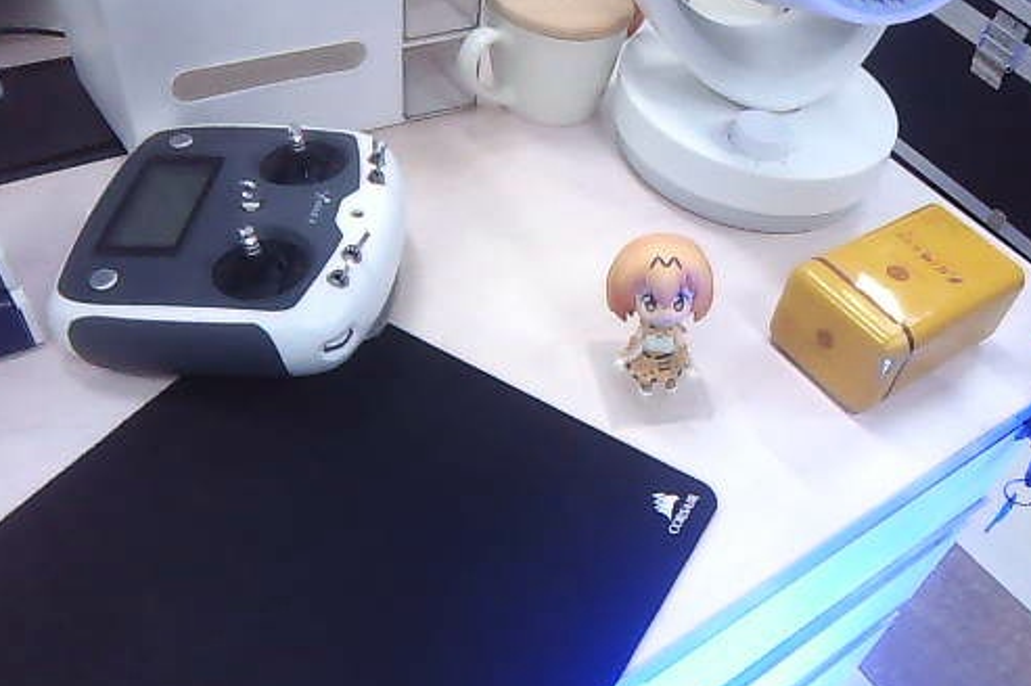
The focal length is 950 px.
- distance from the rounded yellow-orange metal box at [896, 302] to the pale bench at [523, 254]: 23.2 centimeters.
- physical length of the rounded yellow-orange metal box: 14.6 centimeters.
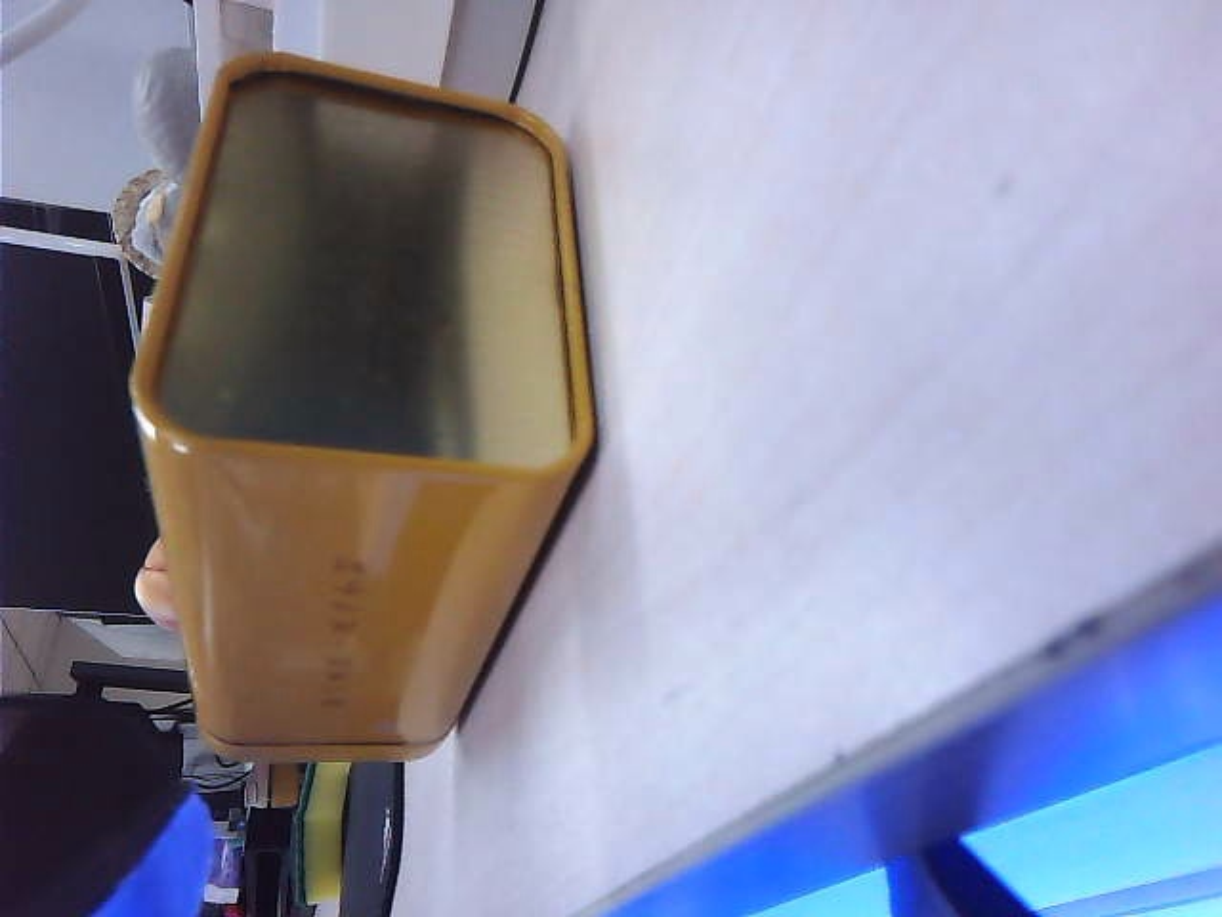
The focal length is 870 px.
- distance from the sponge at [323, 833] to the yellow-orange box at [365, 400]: 62.0 centimeters.
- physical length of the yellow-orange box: 15.6 centimeters.
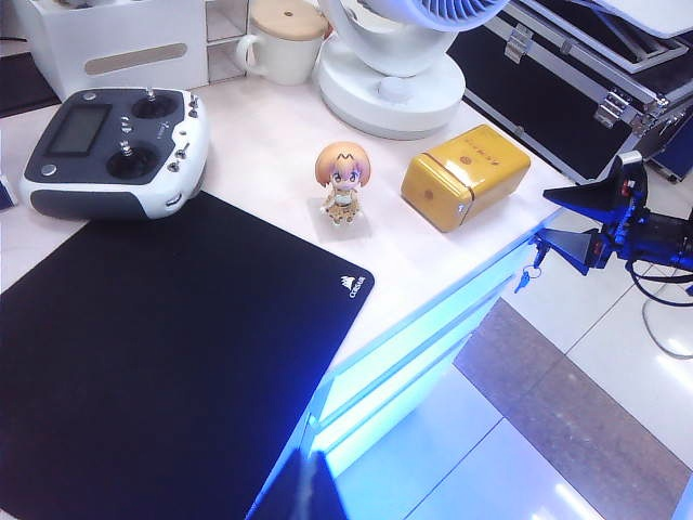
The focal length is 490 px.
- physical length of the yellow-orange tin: 14.8 centimeters.
